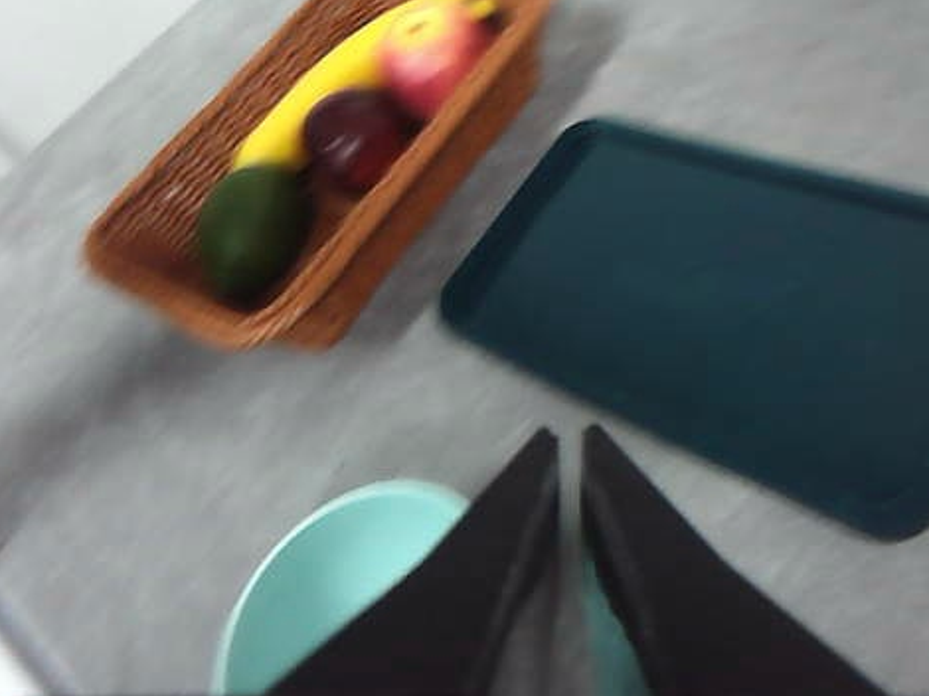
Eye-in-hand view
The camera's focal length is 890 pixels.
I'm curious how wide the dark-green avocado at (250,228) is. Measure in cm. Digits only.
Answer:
6.0
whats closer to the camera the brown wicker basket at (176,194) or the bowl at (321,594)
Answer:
bowl
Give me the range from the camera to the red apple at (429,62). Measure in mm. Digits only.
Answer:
518
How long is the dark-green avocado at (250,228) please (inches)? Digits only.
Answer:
3.3
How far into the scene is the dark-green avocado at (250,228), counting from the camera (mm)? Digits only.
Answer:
509
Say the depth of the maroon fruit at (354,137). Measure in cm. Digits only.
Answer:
51.4
